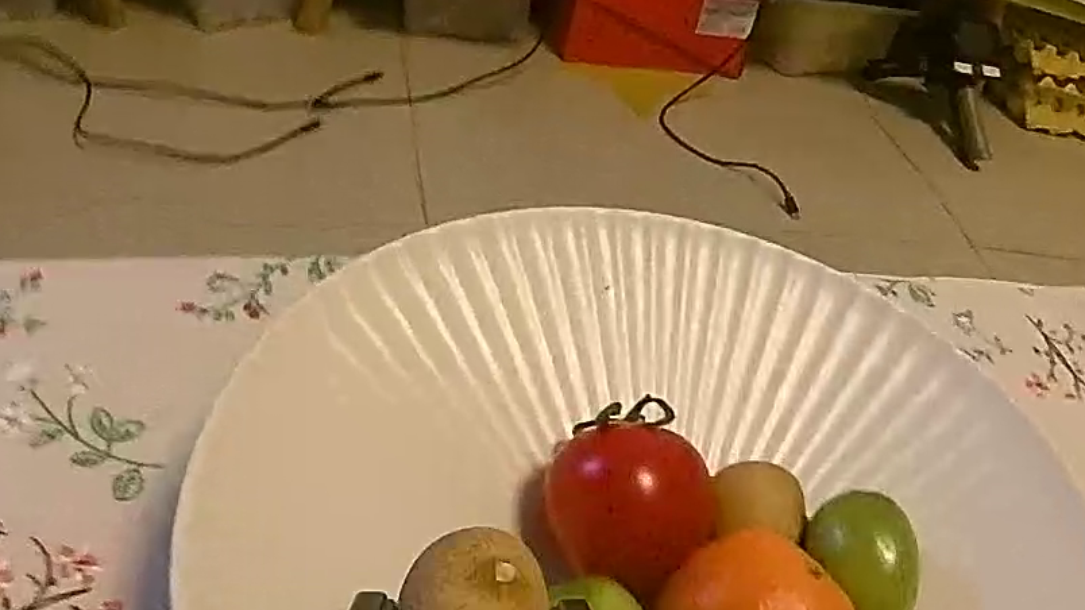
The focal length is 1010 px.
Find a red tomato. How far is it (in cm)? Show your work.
Location: (630, 501)
Edges: (568, 567), (685, 440)
Span in the image = sqrt((685 - 568)^2 + (567 - 440)^2) = 173 px
True span ≈ 3.6 cm
Depth = focal length * true span / span in the image = 1010 * 3.6 / 173 = 21.0 cm
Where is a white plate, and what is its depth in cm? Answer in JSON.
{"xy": [405, 402], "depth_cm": 21.7}
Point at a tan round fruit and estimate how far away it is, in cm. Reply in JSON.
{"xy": [473, 598], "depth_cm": 14.4}
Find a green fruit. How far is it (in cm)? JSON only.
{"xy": [863, 537], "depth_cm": 20.2}
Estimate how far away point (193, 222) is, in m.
0.804
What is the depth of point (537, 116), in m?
0.989
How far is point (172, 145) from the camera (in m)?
0.869
